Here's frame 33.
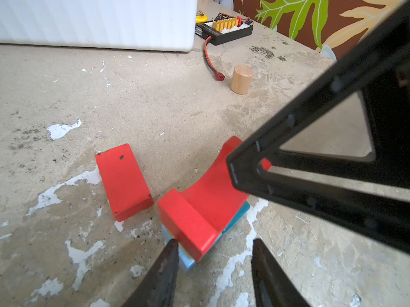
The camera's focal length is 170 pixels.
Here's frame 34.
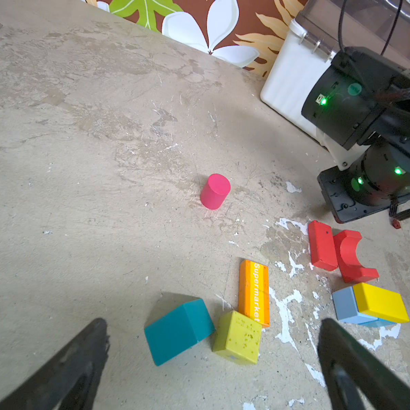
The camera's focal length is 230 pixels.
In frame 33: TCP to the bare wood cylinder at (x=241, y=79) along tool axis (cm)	20.9
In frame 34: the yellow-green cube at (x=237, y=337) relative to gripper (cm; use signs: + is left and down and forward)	[-2.2, 9.0, 6.1]
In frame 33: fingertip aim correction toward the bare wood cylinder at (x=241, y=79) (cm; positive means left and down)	[-4.2, -6.2]
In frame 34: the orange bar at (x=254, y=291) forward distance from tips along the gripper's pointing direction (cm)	10.9
